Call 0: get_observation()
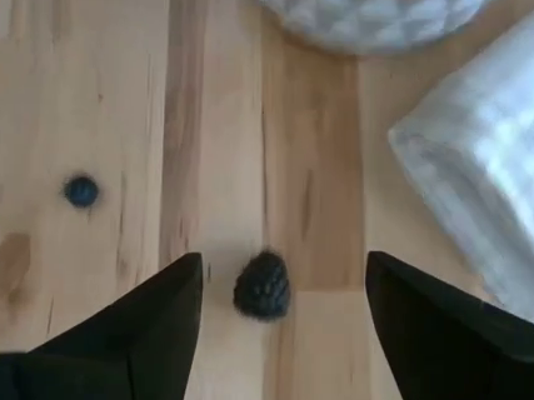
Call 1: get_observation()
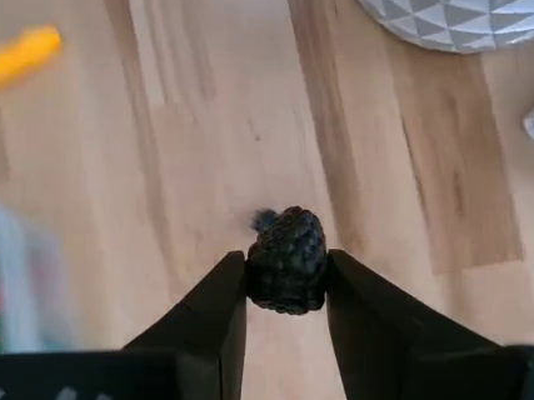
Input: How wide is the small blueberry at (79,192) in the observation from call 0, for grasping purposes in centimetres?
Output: 1.4
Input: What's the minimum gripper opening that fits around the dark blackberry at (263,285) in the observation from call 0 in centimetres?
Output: 2.1
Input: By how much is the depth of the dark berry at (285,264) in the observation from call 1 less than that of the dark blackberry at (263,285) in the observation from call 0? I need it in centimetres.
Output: 5.7
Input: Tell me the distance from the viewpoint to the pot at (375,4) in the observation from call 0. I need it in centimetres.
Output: 14.3
